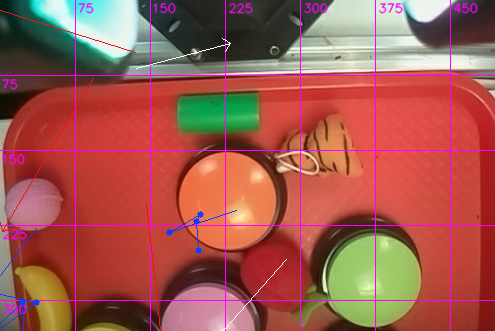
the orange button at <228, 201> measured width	0.081 meters
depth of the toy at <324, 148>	0.250 meters
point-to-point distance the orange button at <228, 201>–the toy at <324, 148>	0.078 meters
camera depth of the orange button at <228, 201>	0.258 meters
